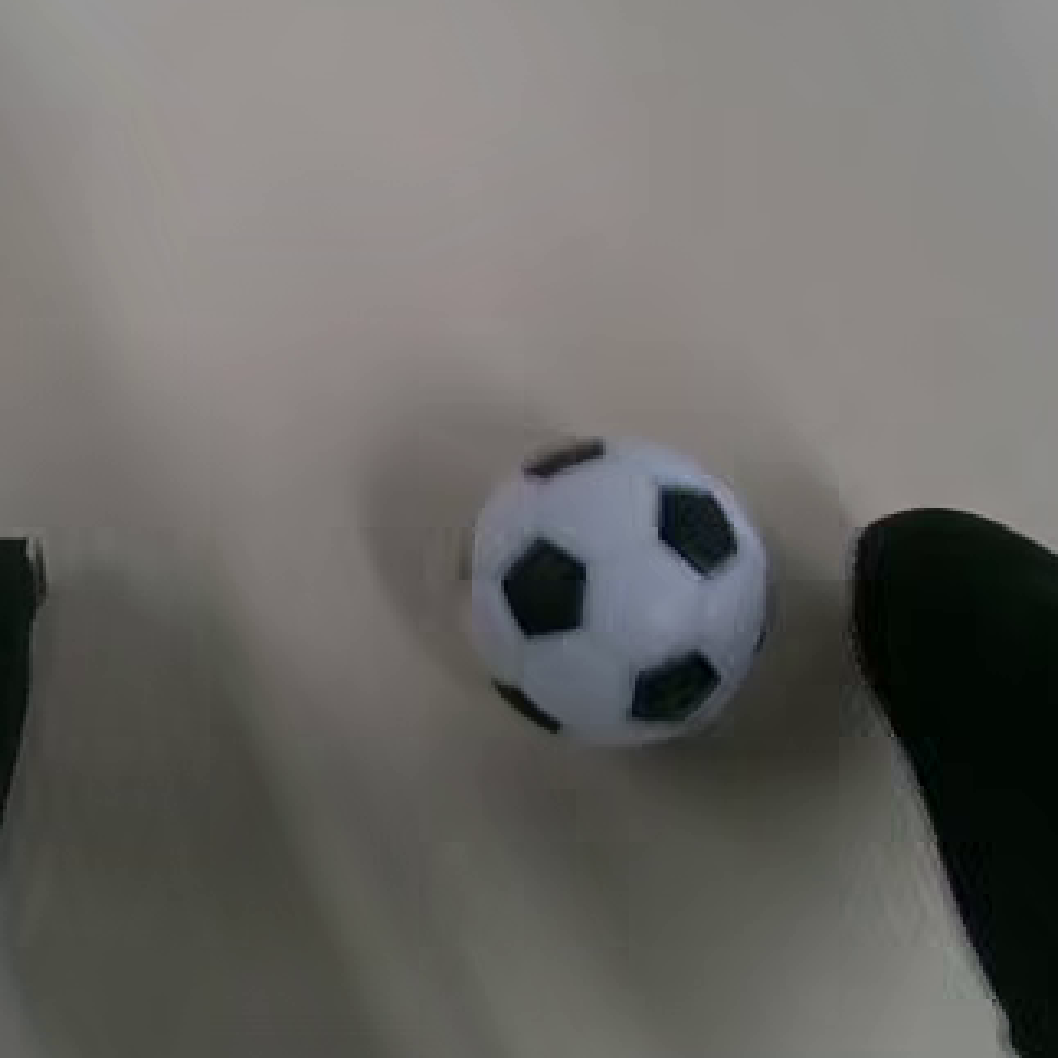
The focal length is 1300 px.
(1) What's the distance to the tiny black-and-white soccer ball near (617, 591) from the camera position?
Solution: From where the picture was taken, the tiny black-and-white soccer ball near (617, 591) is about 8.8 centimetres away.
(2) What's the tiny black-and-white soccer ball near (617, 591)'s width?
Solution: Width-wise, the tiny black-and-white soccer ball near (617, 591) comes in at 2.1 centimetres.
